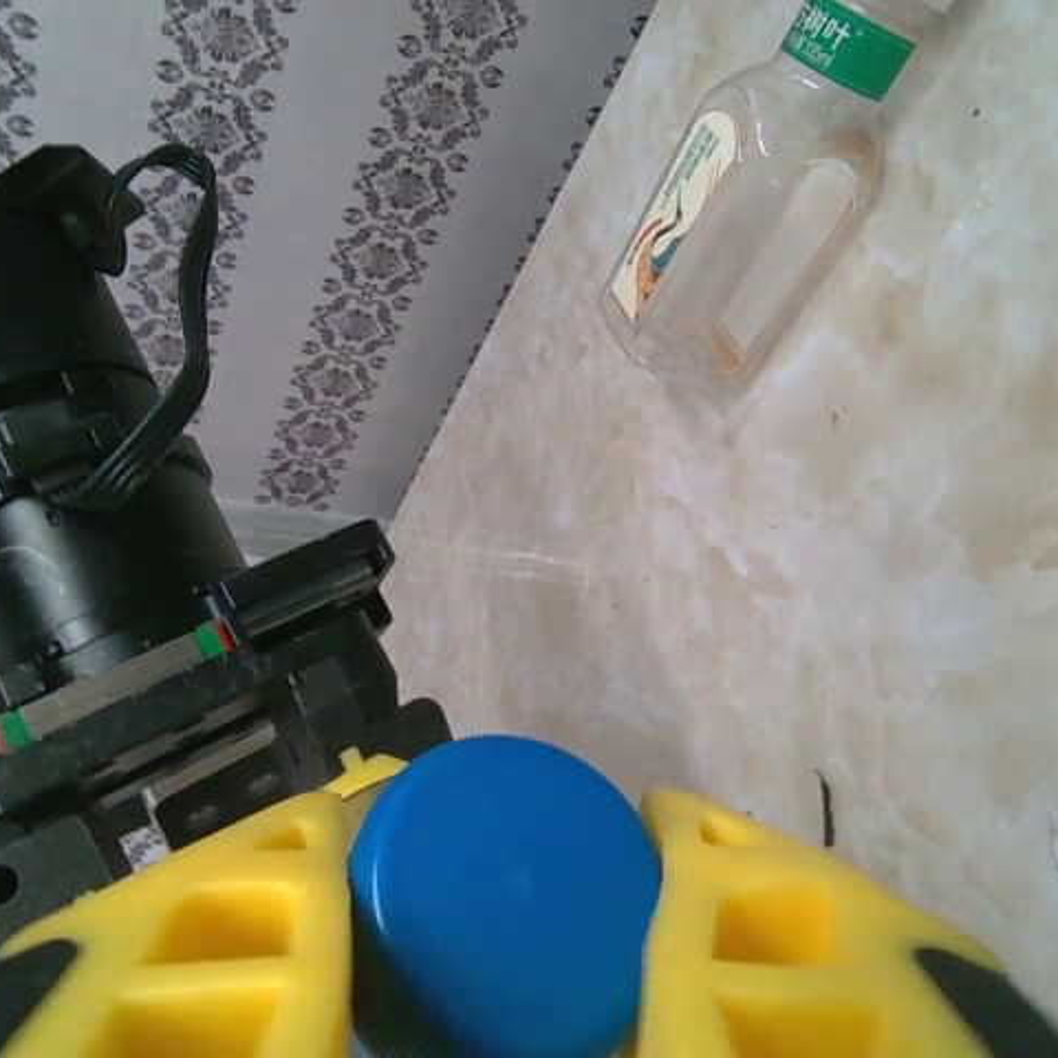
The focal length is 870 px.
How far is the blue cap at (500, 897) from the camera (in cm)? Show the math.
True size ~ 2.5 cm
Edges: (353, 897), (655, 897)
Size in pixels = 655 - 353 = 302 px
Distance = focal length * true size / size in pixels = 870 * 2.5 / 302 = 7.2 cm
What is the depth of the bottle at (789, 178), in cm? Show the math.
True size ~ 7.2 cm
Edges: (688, 126), (862, 216)
Size in pixels = sqrt((862 - 688)**2 + (216 - 126)**2) = 196 px
Distance = focal length * true size / size in pixels = 870 * 7.2 / 196 = 32.0 cm
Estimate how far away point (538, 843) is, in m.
0.074
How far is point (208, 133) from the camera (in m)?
0.544
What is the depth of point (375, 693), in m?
0.162
